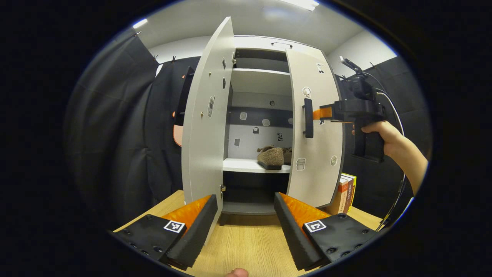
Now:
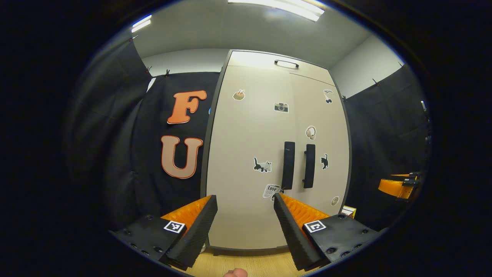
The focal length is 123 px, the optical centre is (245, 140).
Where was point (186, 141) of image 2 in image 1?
hidden
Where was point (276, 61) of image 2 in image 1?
[272, 43]
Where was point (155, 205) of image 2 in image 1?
[166, 181]
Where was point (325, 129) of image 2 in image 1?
[317, 94]
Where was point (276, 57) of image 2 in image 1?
[273, 40]
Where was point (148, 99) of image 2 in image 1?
[157, 82]
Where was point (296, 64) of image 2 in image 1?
[290, 45]
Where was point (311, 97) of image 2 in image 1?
[303, 69]
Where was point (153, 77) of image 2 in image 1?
[160, 63]
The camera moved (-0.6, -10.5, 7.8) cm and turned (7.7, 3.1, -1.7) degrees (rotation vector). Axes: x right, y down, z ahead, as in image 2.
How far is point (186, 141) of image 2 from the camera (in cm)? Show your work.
Same point in image 1: hidden, so can't triangulate
Depth by eye ≈ 76.3 cm
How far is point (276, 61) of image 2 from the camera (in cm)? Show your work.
Same point in image 1: (272, 43)
Lens distortion: too large to triangulate
Depth by eye ≈ 42.1 cm
